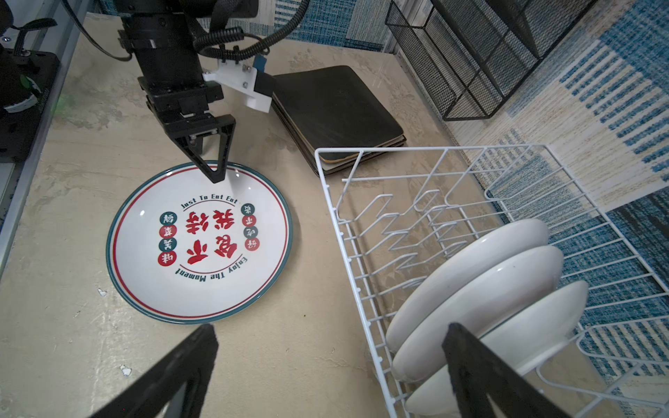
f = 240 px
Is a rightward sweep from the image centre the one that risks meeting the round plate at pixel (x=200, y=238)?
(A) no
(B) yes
(A)

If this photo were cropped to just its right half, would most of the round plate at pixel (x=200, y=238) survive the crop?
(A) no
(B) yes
(A)

